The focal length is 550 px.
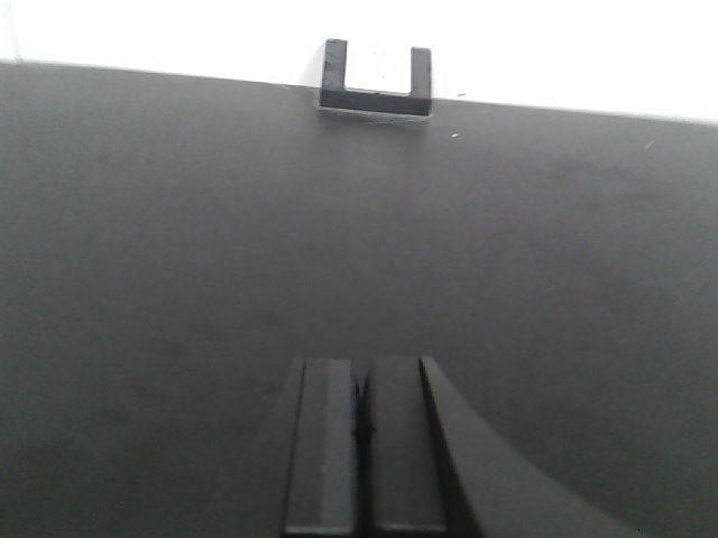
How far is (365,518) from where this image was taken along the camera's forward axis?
0.076m

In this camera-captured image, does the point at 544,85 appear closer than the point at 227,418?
No

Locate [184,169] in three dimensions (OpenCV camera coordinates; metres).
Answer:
(-0.165, -0.077, 0.527)

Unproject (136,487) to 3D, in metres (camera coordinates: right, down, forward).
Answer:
(-0.098, 0.105, 0.247)

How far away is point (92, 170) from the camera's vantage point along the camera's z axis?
505 millimetres

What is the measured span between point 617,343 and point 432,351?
12.8cm

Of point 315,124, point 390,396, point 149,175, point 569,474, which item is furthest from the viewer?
point 315,124

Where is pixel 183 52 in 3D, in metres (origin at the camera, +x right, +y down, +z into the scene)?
(-0.244, -0.276, 0.776)

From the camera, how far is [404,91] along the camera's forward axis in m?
0.721

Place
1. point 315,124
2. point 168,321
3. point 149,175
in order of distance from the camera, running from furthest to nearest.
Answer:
point 315,124 > point 149,175 > point 168,321

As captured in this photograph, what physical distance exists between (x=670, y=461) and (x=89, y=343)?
0.321 m

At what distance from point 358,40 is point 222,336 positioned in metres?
0.550

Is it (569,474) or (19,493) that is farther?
(569,474)

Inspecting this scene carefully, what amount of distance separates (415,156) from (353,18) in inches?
10.28

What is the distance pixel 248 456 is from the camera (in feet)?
0.277

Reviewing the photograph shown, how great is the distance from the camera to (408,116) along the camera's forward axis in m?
0.728

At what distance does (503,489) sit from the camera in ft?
0.238

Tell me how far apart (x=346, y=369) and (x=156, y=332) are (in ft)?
0.837

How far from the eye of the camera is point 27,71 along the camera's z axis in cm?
72.8

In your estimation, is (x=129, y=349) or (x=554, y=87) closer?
(x=129, y=349)

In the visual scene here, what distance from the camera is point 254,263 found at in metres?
0.404

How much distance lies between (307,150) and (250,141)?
64mm

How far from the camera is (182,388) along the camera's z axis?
0.974ft
